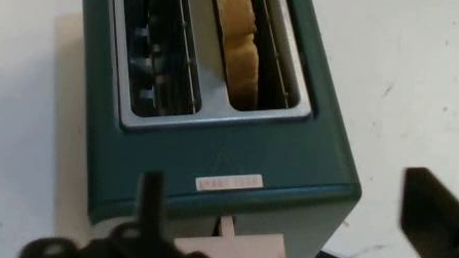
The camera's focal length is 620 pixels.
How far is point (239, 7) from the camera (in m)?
0.28
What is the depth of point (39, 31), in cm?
50.9
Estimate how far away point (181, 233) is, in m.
0.29
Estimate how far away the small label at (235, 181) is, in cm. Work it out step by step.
Physical size ≈ 3.0 cm
Endpoints: (196, 184), (262, 180)
Size in pixels = √((262 − 196)² + (184 − 180)²) = 66 px
Distance from the camera = focal length × physical size ÷ size in pixels = 620 × 3.0 ÷ 66 = 28.2 cm
